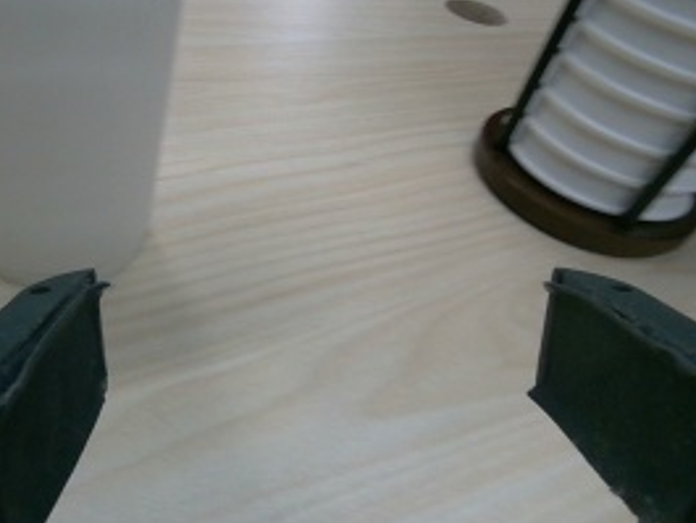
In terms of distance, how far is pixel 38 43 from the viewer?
0.112 meters

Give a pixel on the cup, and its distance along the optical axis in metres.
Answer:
[17, 101], 0.120 metres

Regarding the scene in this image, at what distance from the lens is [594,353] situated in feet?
0.290

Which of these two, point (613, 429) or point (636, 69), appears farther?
point (636, 69)

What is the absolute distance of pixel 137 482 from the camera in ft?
0.471

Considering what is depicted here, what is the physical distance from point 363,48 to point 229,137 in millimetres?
143

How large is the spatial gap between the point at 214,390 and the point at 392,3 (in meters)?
0.356

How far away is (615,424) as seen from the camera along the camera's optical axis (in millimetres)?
85

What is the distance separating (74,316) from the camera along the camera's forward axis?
81 mm

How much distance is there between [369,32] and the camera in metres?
0.384

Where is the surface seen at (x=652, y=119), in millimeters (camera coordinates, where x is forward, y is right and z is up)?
(229, 114, 54)

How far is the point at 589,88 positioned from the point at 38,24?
20.5cm

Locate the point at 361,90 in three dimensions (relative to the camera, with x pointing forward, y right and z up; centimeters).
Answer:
(32.1, 0.6, 9.5)

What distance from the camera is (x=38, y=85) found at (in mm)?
119

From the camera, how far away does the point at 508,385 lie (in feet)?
0.649

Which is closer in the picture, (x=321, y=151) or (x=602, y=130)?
(x=602, y=130)

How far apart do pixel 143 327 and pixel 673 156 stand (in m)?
0.206

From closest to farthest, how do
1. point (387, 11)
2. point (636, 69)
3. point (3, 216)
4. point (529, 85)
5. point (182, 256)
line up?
point (3, 216) → point (182, 256) → point (636, 69) → point (529, 85) → point (387, 11)
